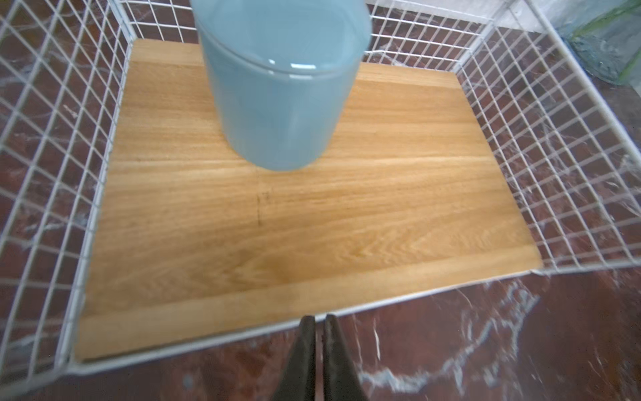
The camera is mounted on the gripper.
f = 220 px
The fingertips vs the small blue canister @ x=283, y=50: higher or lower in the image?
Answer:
The fingertips are lower in the image.
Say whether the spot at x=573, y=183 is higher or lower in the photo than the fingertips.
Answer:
The spot at x=573, y=183 is higher in the photo.
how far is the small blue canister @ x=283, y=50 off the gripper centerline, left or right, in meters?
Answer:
Estimate: 0.013 m to the left.
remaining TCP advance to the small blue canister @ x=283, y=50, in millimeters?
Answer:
32 mm from the fingertips.
